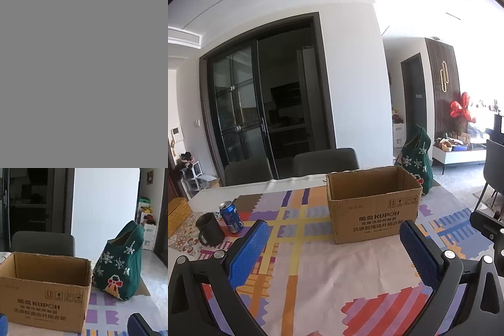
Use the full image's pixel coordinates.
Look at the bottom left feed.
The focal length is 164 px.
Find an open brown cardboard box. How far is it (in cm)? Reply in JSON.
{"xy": [43, 290], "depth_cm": 33.5}
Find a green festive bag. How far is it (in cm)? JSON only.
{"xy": [121, 260], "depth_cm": 48.6}
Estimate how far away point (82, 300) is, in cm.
33.4
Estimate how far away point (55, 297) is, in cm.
33.9
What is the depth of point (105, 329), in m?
0.40
